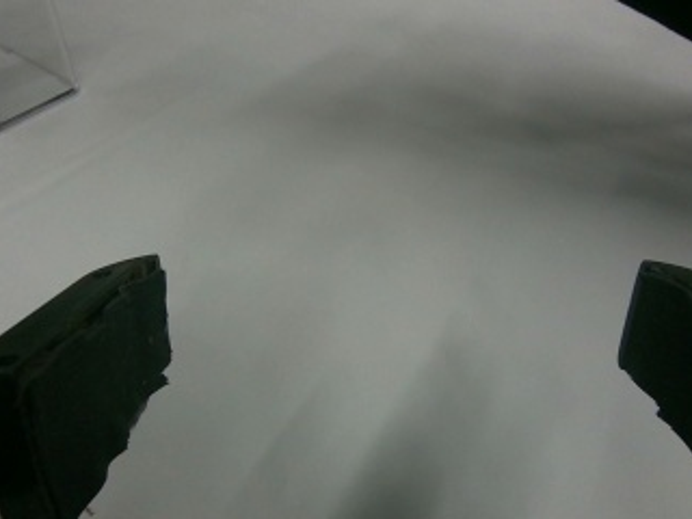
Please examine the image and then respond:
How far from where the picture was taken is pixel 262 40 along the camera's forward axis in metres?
0.28

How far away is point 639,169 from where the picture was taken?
0.826 feet

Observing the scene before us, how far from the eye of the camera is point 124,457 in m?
0.13

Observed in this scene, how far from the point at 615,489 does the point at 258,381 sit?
0.373 feet

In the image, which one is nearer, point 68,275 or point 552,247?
point 68,275

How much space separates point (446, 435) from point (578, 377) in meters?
0.06

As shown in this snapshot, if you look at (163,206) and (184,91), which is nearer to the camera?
(163,206)

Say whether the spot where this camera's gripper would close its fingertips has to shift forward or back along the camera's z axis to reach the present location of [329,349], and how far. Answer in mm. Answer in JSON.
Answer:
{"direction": "forward", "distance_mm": 43}

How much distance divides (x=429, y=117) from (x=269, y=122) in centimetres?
8.6

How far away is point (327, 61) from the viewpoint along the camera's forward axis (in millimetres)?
272

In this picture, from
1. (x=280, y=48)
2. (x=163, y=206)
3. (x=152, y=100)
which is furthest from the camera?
(x=280, y=48)

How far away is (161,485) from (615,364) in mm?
156

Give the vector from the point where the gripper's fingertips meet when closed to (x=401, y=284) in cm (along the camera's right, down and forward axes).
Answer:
(1.0, 0.2, 6.5)

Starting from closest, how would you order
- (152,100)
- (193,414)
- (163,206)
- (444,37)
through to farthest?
(193,414)
(163,206)
(152,100)
(444,37)

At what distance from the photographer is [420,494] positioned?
0.13m

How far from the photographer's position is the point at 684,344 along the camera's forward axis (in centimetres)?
7.6

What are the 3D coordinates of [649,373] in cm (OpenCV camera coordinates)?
(5.5, 2.0, 8.4)

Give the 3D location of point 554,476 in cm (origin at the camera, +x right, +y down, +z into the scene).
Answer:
(6.3, 6.6, 14.0)

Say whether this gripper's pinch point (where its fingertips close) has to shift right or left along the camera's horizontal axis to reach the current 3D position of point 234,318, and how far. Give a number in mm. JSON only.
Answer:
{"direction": "left", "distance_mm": 48}

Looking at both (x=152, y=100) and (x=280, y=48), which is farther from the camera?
(x=280, y=48)

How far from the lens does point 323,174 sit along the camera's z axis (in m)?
0.21

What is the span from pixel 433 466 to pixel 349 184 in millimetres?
120

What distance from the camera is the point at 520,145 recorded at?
24.8 centimetres

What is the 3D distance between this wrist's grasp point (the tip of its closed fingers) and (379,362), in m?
0.05

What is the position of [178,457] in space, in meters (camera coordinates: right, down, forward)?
(-0.046, 0.054, 0.129)

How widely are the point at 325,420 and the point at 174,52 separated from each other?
8.47 inches

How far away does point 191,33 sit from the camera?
0.27 m
